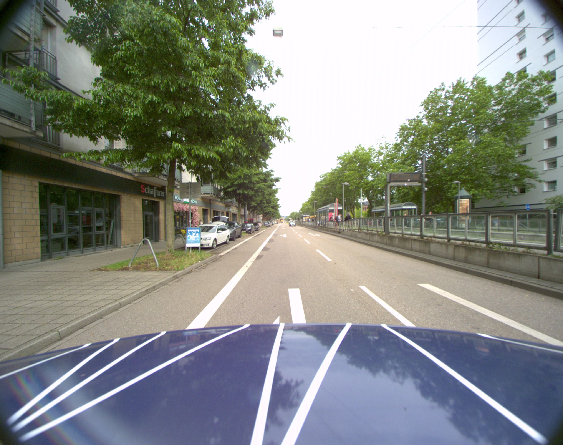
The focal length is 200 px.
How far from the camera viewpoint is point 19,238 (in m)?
6.73

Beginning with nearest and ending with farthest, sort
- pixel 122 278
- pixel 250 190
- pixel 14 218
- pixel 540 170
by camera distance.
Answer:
pixel 122 278 → pixel 14 218 → pixel 250 190 → pixel 540 170

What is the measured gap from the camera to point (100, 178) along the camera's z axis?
31.3ft

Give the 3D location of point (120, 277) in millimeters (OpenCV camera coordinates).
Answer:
(-4844, 1584, 5923)

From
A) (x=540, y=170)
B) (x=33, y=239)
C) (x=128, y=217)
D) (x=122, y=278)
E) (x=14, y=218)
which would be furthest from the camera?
(x=540, y=170)

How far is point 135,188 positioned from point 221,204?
55.0 ft

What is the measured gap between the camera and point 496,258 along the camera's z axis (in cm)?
486

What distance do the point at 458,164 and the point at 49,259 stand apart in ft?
125

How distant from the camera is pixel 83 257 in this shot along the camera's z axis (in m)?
9.09

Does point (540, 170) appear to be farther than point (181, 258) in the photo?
Yes

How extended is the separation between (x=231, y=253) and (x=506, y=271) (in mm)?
10210

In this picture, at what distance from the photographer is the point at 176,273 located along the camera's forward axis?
21.0ft

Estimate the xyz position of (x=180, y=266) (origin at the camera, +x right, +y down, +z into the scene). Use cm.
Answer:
(-368, 149, 711)

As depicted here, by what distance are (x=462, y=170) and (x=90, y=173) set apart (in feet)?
127

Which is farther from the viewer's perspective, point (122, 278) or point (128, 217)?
point (128, 217)

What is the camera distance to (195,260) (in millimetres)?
8294

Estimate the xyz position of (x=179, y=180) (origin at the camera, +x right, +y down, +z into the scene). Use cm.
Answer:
(-765, -326, 1465)

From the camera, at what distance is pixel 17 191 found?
6661 millimetres

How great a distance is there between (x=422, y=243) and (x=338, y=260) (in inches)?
126

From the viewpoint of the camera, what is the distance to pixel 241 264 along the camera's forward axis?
26.3 feet

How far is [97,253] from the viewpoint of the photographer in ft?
32.8

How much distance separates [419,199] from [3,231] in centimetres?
4987
